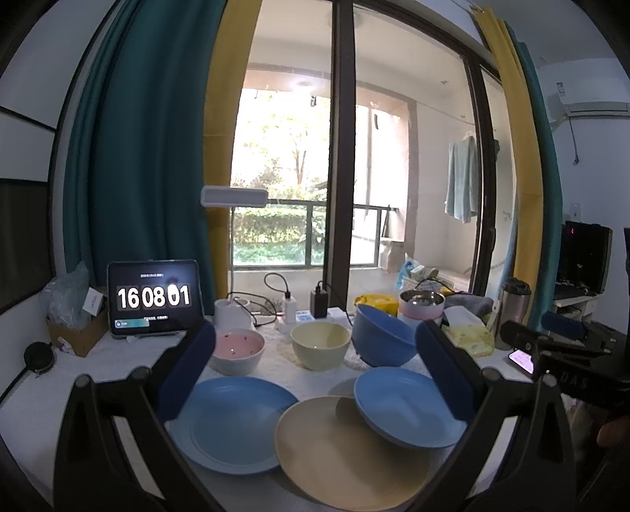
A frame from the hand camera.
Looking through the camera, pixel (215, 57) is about 42.6 cm away.
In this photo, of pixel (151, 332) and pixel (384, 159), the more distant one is pixel (384, 159).
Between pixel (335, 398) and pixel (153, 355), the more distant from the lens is pixel (153, 355).
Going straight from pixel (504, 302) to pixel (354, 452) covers 45.8 cm.
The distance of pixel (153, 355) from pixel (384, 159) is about 242.1 cm.
